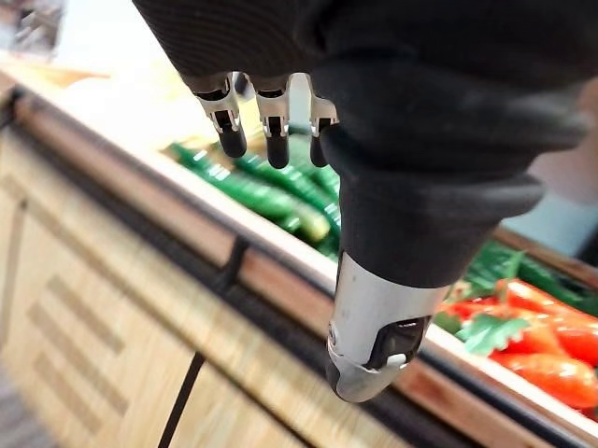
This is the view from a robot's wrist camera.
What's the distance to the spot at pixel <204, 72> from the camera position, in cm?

Approx. 9.0 centimetres

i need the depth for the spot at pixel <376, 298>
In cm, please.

Approx. 7.4 centimetres

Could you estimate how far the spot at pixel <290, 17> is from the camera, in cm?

Approx. 6.1 centimetres

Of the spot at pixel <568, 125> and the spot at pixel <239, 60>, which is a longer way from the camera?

The spot at pixel <239, 60>

